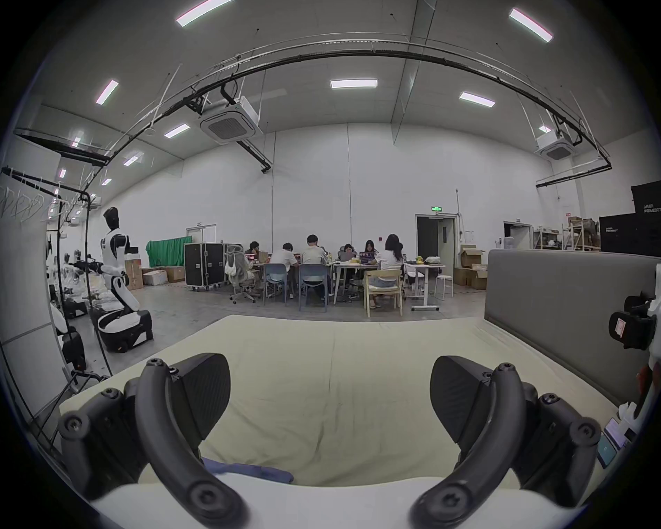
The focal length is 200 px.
What depth would a depth sensor at the camera report for the spot at (269, 295)? Tell me briefly.
Depth: 4.31 m.

What depth would a depth sensor at the camera report for the spot at (251, 219)? Tell me briefly.
Depth: 6.39 m.

What depth would a depth sensor at the camera report for the spot at (411, 421)? Tell me briefly.
Depth: 0.43 m.

What depth would a depth sensor at the camera report for the spot at (364, 260)? Tell me briefly.
Depth: 3.66 m.

